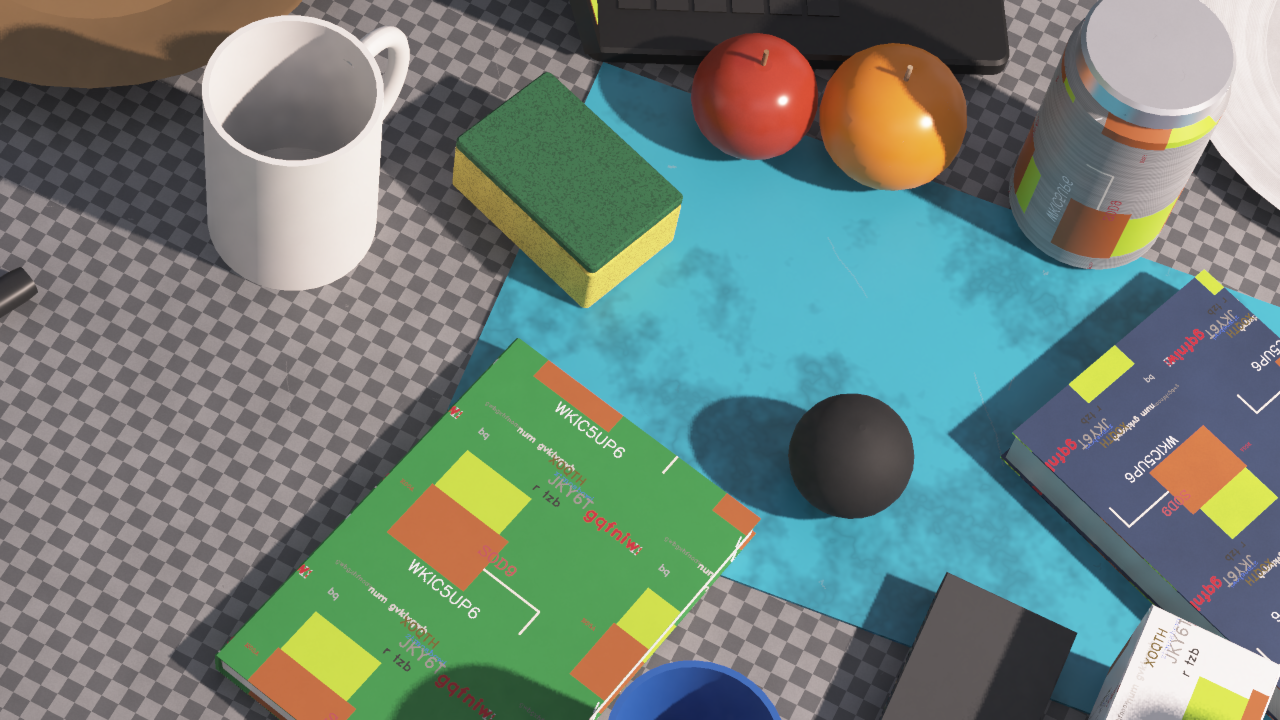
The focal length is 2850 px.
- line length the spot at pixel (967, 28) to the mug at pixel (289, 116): 1 ft
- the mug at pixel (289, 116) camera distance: 4 ft
